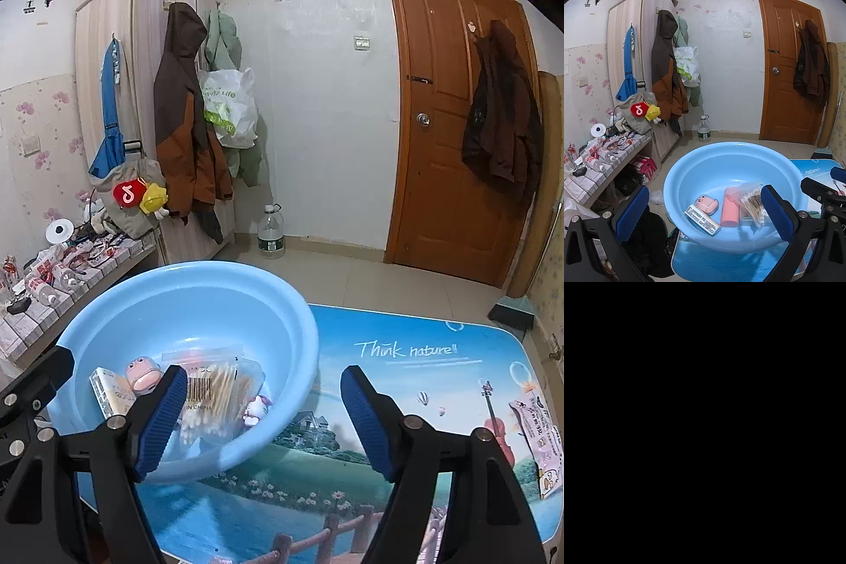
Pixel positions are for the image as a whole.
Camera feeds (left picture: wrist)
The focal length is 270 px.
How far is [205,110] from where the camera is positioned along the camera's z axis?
868mm

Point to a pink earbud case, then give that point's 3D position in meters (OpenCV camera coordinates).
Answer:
(141, 373), at (-0.152, 0.099, 0.248)

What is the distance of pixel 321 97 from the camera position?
1172 millimetres

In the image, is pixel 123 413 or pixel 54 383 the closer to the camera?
pixel 54 383

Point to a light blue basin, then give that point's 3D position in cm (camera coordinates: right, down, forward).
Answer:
(297, 321), at (1.5, 3.5, 23.2)

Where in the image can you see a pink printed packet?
(541, 443)

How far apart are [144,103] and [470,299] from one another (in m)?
1.902

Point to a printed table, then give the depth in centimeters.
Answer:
(415, 391), 26.2 centimeters

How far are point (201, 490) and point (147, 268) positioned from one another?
1093 mm

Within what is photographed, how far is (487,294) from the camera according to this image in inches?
51.74

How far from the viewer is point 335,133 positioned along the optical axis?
4.179 feet

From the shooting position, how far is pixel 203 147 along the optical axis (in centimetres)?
89.9

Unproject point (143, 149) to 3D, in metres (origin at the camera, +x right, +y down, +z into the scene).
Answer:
(-0.519, -0.518, 0.824)

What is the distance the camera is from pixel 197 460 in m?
0.120

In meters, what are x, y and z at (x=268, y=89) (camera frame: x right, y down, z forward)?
(-0.056, -1.097, 1.211)

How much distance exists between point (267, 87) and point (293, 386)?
1571 millimetres

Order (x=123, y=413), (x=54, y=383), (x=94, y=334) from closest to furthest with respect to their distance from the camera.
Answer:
(x=54, y=383), (x=123, y=413), (x=94, y=334)

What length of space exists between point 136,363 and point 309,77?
1.516 meters

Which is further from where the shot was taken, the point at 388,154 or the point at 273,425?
the point at 388,154

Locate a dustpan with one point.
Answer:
(512, 310)

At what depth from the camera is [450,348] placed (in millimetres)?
314

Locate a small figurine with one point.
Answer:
[259, 410]

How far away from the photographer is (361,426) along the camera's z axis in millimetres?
87
